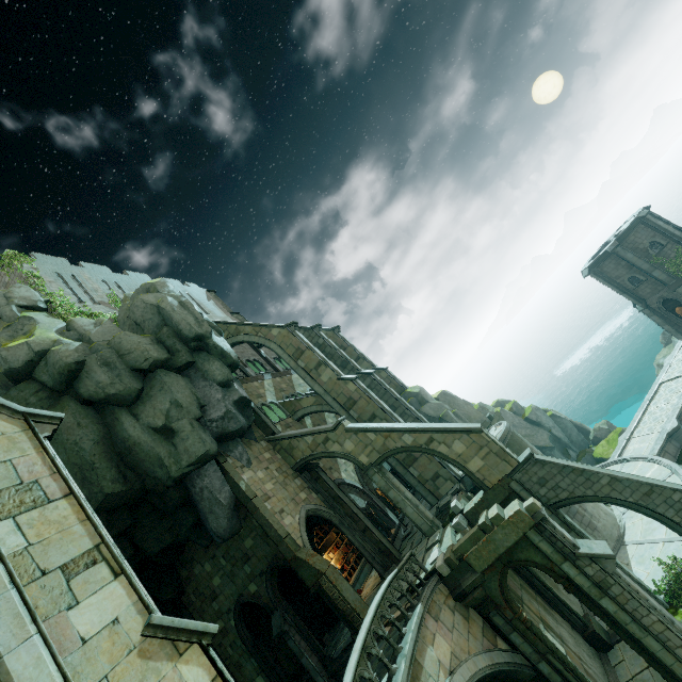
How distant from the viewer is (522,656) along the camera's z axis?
510 inches

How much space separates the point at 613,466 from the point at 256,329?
2826 cm

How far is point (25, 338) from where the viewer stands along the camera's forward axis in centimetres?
1797

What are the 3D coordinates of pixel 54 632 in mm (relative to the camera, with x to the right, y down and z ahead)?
(-4749, 4838, 5660)

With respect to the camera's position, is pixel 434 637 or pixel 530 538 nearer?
pixel 434 637

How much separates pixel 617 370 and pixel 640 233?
211 feet

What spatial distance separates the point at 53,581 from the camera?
616cm

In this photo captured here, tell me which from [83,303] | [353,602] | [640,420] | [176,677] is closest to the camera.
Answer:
[176,677]

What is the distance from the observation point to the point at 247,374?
1064 inches

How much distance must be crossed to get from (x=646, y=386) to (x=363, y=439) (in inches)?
2169

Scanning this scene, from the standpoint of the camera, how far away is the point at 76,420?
52.6ft

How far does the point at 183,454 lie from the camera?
16781 millimetres

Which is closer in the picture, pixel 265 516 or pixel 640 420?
pixel 265 516

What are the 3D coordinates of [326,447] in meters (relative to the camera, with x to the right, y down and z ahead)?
(-0.84, 6.19, 19.92)

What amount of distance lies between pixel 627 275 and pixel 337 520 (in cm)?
3232

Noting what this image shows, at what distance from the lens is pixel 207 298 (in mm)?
37344

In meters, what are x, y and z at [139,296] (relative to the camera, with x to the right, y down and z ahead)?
(-12.48, -2.73, 21.08)

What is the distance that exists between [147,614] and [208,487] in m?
10.9

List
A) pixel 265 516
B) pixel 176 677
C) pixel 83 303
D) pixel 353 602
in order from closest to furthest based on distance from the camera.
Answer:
pixel 176 677 < pixel 353 602 < pixel 265 516 < pixel 83 303

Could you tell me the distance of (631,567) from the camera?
17188 mm

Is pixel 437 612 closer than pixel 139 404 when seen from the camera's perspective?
Yes

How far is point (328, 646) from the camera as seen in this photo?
18266mm

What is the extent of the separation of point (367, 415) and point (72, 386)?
54.6 feet
